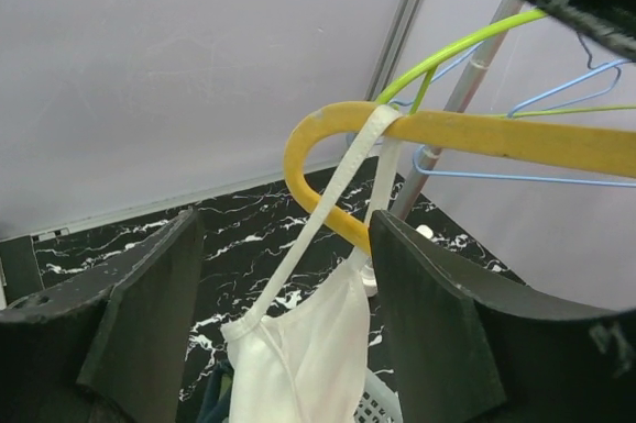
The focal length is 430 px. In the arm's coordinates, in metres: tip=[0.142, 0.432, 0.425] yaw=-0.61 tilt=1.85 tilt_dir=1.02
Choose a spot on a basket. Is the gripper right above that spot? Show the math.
Basket: at (380, 407)
Going straight down, the gripper lands at: (238, 398)
Error right in the picture ≈ 0.156 m
Error up in the picture ≈ 0.109 m, ignoring height (the point only appears below the landing spot because of the viewpoint)
Picture right, in the arm's axes = (cos(yaw), sin(yaw)) = (cos(-0.61), sin(-0.61)) = (0.820, -0.573)
Picture up, in the arm's axes = (-sin(yaw), cos(yaw)) = (0.573, 0.820)
Move = error right * picture right + error up * picture up = 0.156 * (0.820, -0.573) + 0.109 * (0.573, 0.820) = (0.190, 0.000) m
Target = tip + move = (0.142, 0.432) + (0.190, 0.000) = (0.332, 0.432) m
Length of the move = sqrt(0.190^2 + 0.000^2) = 0.190 m
Lined up (within 0.02 m)? 0.190 >= 0.02, so no
